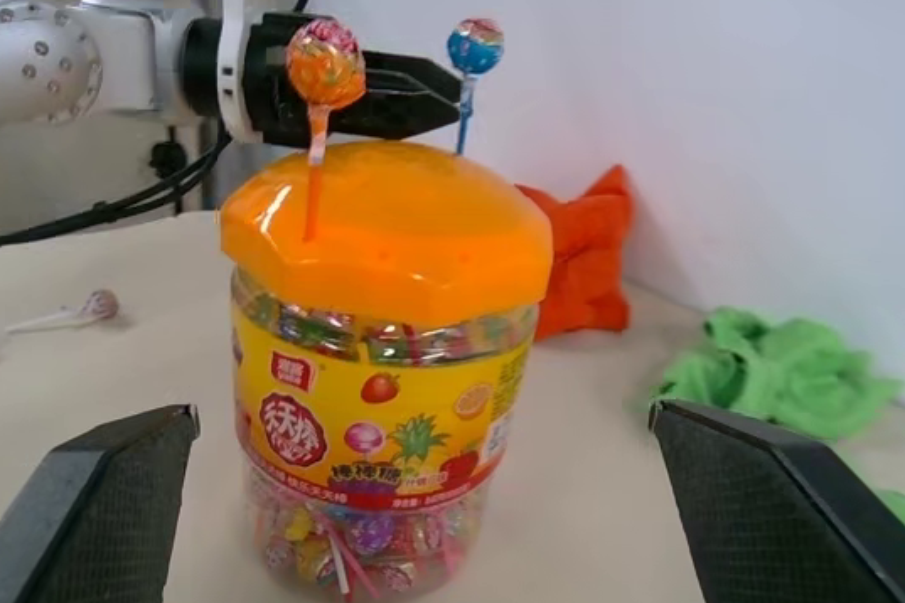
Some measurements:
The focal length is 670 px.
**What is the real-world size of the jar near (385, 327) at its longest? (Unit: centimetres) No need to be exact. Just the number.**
23

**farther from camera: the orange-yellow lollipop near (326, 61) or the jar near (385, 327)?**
jar

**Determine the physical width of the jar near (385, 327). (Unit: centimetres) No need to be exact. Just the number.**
14

